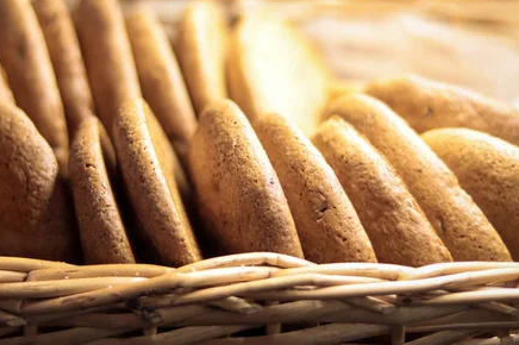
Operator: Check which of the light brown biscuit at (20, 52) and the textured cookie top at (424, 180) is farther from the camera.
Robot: the light brown biscuit
